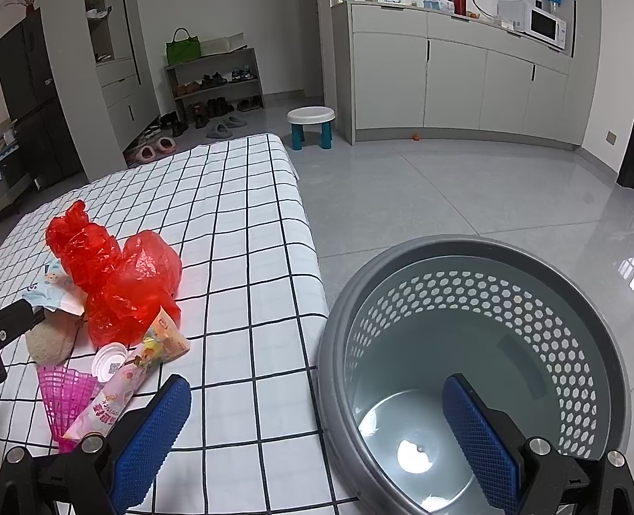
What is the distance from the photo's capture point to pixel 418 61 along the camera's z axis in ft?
4.553

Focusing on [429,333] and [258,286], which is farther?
[429,333]

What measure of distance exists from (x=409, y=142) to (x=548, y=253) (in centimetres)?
105.5

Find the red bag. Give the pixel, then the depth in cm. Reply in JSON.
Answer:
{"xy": [121, 281], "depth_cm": 21.3}

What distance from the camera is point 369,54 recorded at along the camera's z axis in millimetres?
1342

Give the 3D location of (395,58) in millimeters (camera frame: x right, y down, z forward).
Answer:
(401, -1061, 1370)

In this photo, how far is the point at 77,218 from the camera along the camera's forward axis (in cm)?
19.8

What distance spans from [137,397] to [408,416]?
0.246 m

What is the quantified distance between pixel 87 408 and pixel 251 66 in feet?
9.681

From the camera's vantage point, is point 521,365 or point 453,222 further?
point 453,222

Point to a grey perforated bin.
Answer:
(472, 373)

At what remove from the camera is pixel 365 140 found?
5.554ft

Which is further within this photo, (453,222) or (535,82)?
(535,82)

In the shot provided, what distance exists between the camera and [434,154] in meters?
1.576

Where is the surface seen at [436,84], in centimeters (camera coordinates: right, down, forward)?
(66.1, -100.0, 148.7)

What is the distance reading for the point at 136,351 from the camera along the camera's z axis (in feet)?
0.636

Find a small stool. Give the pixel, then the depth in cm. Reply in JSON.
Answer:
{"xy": [312, 115], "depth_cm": 154.0}

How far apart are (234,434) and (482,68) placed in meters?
2.049

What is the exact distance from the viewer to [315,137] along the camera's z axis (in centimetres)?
179.8

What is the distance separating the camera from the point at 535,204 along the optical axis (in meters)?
1.200
